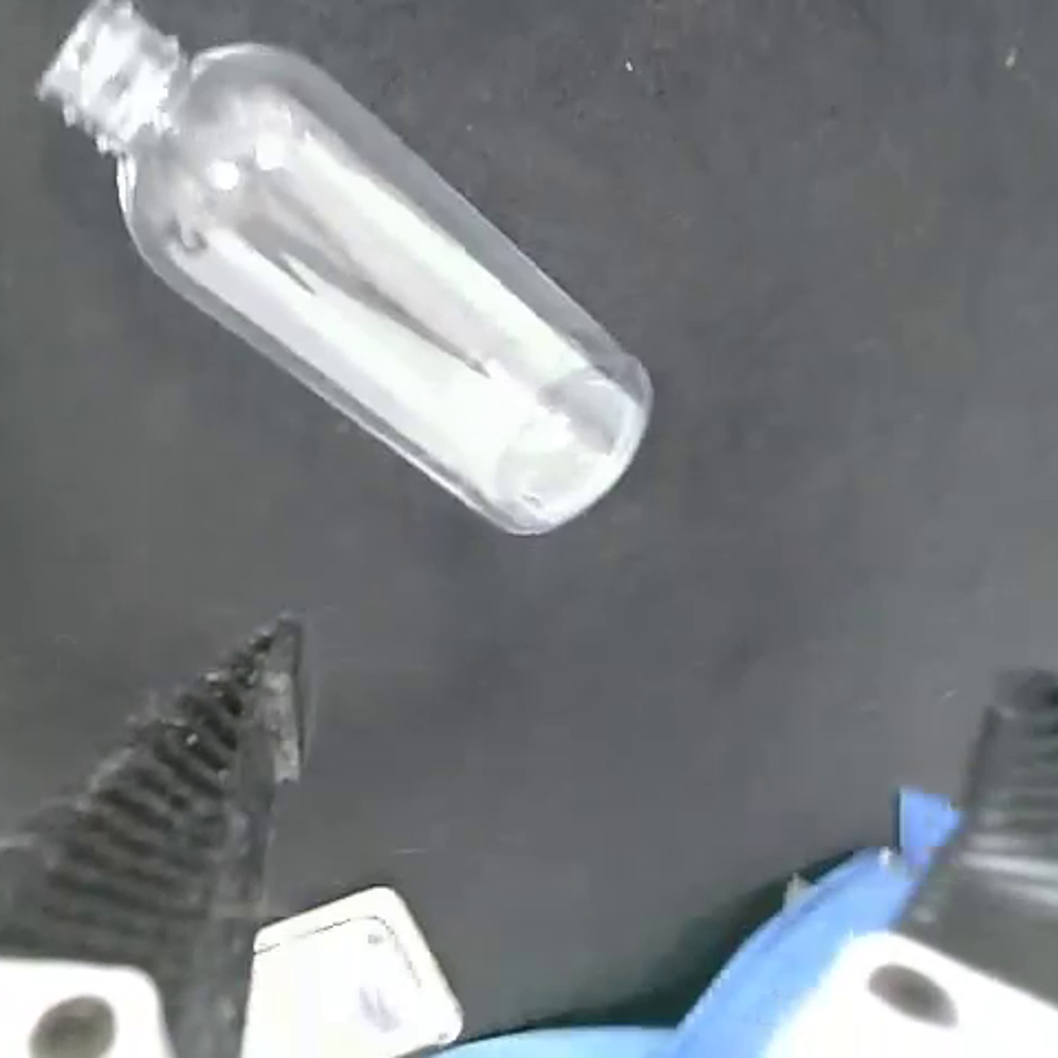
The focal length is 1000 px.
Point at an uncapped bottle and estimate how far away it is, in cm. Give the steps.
Pixel: (366, 298)
Edge pixels: (258, 350), (423, 164)
Span in the image = √((423 − 258)² + (350 − 164)²) = 249 px
Physical span ≈ 4.9 cm
Depth = focal length × physical span ÷ span in the image = 1000 × 4.9 ÷ 249 = 19.7 cm
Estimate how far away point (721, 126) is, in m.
0.203
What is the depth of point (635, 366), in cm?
22.6
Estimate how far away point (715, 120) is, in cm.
20.3
